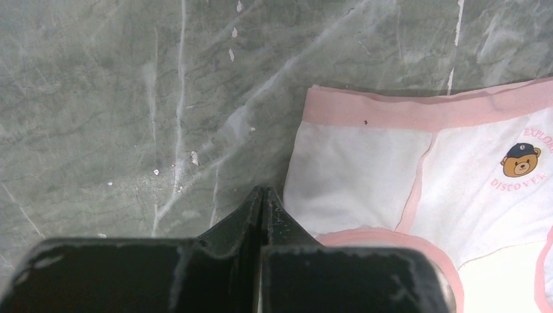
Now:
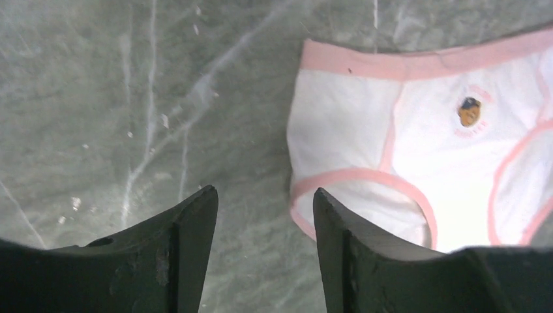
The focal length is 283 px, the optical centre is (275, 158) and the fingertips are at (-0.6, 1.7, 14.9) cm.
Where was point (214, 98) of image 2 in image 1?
[250, 132]
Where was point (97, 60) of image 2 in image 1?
[120, 93]
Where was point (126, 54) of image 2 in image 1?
[151, 86]
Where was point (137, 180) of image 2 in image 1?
[164, 217]
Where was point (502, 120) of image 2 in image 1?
out of view
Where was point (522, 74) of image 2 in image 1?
out of view
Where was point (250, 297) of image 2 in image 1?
out of view
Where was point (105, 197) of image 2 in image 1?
[132, 233]
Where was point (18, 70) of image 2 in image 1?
[38, 106]
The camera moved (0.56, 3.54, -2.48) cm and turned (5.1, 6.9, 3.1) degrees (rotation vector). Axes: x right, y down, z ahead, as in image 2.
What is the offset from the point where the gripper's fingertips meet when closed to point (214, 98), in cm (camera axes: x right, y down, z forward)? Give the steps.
Same point in image 1: (250, 132)
Lens distortion: small
Without the rotation = (250, 132) rotated by (-5.1, -6.9, -3.1) degrees = (215, 159)
Parallax in y = 159 − 98 = 61 px
Pixels from centre = 159 − 158 = 1 px
Depth = (focal length × move down − pixels from centre × move ahead) ÷ parallax = (283 × 3.54 − 1 × (-2.48)) ÷ 61 = (1001.82 − (-2.48)) ÷ 61 = 1004.3 ÷ 61 = 16.5 cm
Right of the camera = (x − centre x) × depth ÷ focal length = (214 − 275) × 16.5 ÷ 283 = -3.6 cm
Down from the camera = (y − centre y) × depth ÷ focal length = (98 − 158) × 16.5 ÷ 283 = -3.5 cm
Offset = (right, down, depth) − fingertips = (-3.6, -3.5, 16.5) − (-0.6, 1.7, 14.9) = (-3.0, -5.2, 1.6) cm
If I closed now, would that point be between the fingertips? no
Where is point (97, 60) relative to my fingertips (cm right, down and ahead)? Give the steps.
Same point in image 1: (120, 93)
Lens distortion: small
Without the rotation = (120, 93) rotated by (-5.1, -6.9, -3.1) degrees = (72, 125)
Parallax in y = 125 − 60 = 65 px
Pixels from centre = 125 − 158 = -33 px
Depth = (focal length × move down − pixels from centre × move ahead) ÷ parallax = (283 × 3.54 − (-33) × (-2.48)) ÷ 65 = (1001.82 − 81.84) ÷ 65 = 919.98 ÷ 65 = 14.2 cm
Right of the camera ≈ -9.1 cm
Down from the camera ≈ -5.0 cm
Offset = (right, down, depth) − fingertips = (-9.1, -5.0, 14.2) − (-0.6, 1.7, 14.9) = (-8.5, -6.7, -0.7) cm
If I closed now, would that point be between the fingertips? no
